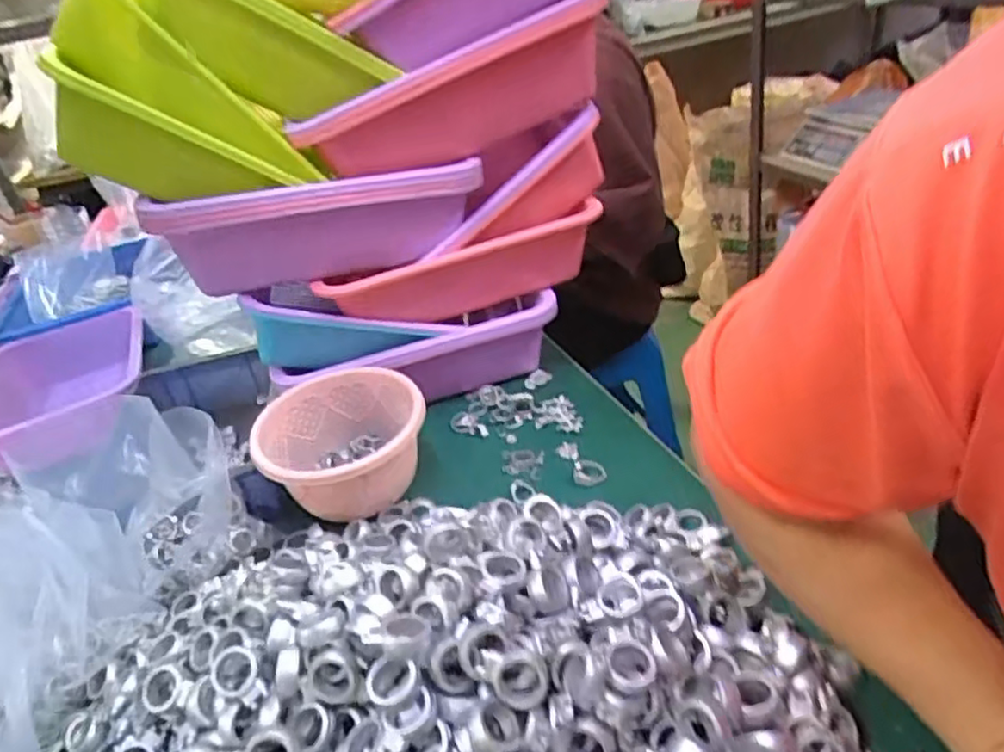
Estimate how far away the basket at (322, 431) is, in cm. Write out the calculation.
Edge pixels: (248, 444), (418, 444)
Physical size ≈ 15.0 cm
Apparent size = 418 - 248 = 170 px
Focal length ≈ 680 px
Distance = focal length * physical size / apparent size = 680 * 15.0 / 170 = 60.0 cm
